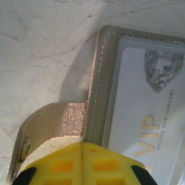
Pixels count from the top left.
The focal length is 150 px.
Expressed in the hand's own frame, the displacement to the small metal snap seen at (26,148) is 25 millimetres left, 21 millimetres up and 19 millimetres back.
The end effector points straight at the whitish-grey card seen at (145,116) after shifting 35 millimetres right and 24 millimetres up.
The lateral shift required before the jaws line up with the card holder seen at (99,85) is 9 millimetres right.
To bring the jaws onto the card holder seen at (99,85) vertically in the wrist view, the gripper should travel 41 millimetres up.
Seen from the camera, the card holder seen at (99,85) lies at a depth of 79 millimetres.
